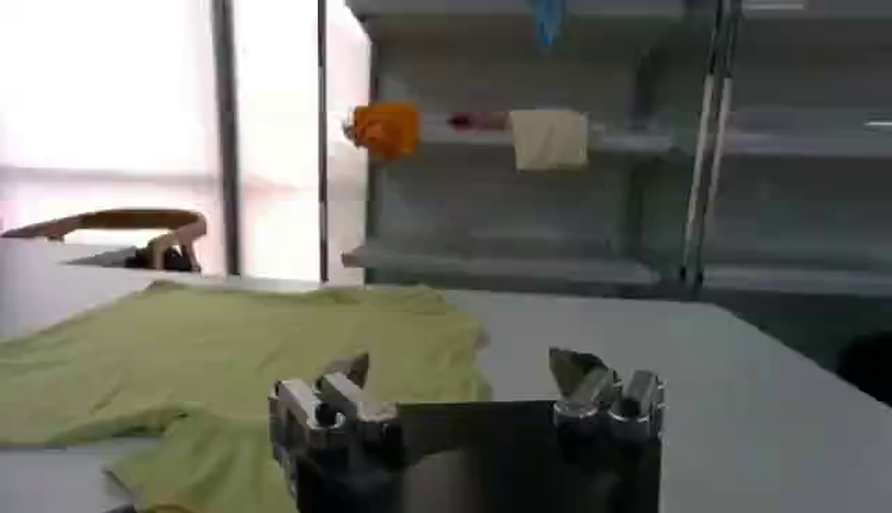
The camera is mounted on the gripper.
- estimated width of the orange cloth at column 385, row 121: 18.5 centimeters
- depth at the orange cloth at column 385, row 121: 123.6 centimeters
